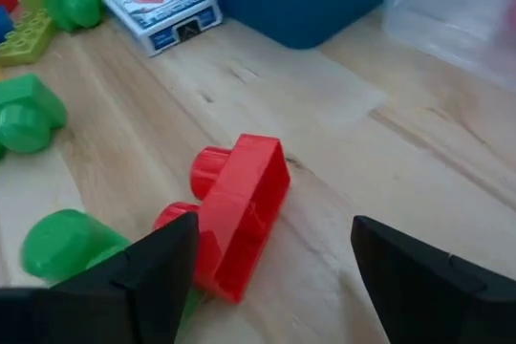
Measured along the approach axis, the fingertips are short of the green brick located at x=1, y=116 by 8 centimeters.
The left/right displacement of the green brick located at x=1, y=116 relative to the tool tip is 15 centimeters left.
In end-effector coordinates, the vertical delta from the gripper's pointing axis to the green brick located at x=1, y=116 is 2 centimeters up.
